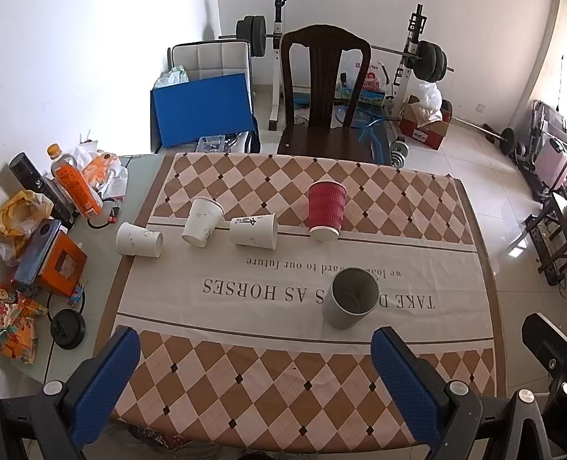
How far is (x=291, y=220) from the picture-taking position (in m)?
0.634

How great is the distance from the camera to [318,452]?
0.366 m

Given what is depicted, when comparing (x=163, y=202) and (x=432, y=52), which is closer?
(x=163, y=202)

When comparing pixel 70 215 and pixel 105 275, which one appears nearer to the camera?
pixel 105 275

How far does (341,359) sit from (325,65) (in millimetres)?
1225

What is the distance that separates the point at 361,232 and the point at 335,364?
0.979 feet

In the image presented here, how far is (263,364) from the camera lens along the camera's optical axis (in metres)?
0.455

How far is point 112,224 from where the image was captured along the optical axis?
24.04 inches

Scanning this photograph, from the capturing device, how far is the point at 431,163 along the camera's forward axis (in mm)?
1936

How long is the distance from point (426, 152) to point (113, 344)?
93.35 inches

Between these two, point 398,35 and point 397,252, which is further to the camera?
point 398,35

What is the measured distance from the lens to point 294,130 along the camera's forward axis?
4.548 ft

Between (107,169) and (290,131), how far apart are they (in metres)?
0.948

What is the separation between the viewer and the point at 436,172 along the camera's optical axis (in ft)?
6.148

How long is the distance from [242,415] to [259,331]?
0.523 ft

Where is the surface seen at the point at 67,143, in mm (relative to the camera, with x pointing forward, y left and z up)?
(594, 598, 261)

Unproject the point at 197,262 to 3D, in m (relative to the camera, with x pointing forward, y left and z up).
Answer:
(0.564, 0.178, -0.067)

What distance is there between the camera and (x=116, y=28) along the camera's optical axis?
2.176 feet

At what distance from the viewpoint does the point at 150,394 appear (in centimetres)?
40.1

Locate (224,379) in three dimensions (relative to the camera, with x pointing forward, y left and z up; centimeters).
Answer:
(43.4, 9.9, -26.1)

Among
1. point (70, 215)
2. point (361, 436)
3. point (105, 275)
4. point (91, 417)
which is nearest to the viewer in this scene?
point (91, 417)

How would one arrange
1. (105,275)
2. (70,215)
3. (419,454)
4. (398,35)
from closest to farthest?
(105,275) < (70,215) < (419,454) < (398,35)

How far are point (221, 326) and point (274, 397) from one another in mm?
166
